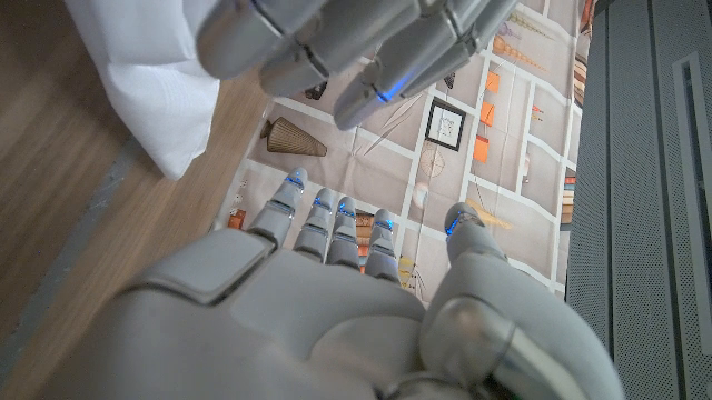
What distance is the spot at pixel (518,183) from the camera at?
Roughly 658 millimeters.
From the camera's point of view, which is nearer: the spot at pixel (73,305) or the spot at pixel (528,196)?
The spot at pixel (73,305) is the nearer one.
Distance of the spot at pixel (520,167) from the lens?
The spot at pixel (520,167) sits about 666 millimeters away.
